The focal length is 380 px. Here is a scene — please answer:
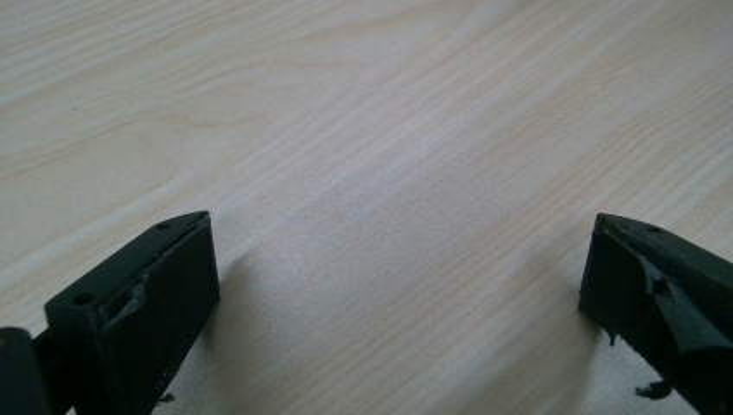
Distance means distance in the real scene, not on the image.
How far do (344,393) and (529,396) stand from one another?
0.146 ft

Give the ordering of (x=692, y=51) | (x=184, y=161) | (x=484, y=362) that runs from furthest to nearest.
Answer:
(x=692, y=51) → (x=184, y=161) → (x=484, y=362)

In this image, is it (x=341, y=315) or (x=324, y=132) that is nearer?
(x=341, y=315)

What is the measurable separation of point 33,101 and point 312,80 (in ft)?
0.310

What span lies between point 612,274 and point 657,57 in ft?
0.358

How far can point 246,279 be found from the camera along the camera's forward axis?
0.334 feet

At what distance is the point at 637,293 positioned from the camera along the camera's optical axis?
0.071 meters

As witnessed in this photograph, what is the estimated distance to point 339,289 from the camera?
0.101 meters

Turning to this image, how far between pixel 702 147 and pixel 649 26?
57 millimetres

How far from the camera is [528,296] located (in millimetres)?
100

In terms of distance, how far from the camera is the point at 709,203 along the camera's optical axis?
0.369 feet

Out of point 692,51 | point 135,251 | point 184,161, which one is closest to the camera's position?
point 135,251

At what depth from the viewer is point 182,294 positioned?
7.4 centimetres

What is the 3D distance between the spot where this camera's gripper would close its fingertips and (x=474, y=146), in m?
0.038

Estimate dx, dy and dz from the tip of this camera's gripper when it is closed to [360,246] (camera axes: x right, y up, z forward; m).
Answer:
(-0.011, -0.003, -0.008)

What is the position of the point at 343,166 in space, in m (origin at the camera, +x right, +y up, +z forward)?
(-0.007, 0.013, 0.117)

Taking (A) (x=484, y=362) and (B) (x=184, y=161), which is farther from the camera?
(B) (x=184, y=161)

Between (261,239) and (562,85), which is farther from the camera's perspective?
(562,85)

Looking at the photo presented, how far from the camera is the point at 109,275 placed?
0.061 meters

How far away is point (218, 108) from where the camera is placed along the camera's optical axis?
127mm

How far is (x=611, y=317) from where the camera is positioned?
7.8 cm

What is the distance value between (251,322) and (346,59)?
0.095m

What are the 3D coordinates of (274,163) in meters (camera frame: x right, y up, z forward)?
(-0.029, 0.014, 0.117)

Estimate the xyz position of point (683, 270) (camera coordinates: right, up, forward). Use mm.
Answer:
(54, -11, 63)

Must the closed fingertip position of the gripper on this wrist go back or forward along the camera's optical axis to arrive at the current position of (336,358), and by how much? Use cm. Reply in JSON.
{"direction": "back", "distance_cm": 2.0}

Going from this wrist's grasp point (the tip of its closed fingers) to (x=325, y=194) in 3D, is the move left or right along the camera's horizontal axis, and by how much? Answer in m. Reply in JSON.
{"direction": "left", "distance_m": 0.022}
